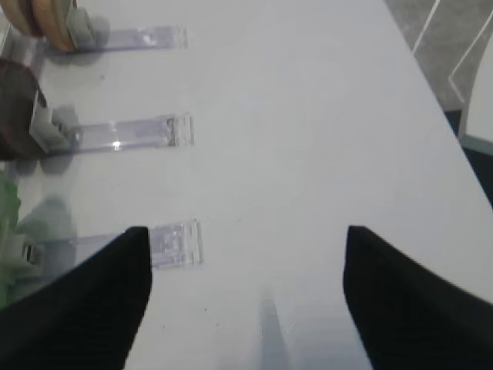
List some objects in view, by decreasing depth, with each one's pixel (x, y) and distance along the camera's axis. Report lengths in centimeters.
1. clear plastic strip: [159, 37]; 46.6 cm
2. white plastic clip: [78, 24]; 42.5 cm
3. white plastic clip: [6, 35]; 42.5 cm
4. clear plastic strip: [169, 130]; 39.0 cm
5. white plastic clip: [46, 128]; 34.4 cm
6. clear plastic strip: [178, 244]; 32.5 cm
7. green plastic object: [10, 203]; 29.6 cm
8. white plastic clip: [20, 257]; 27.6 cm

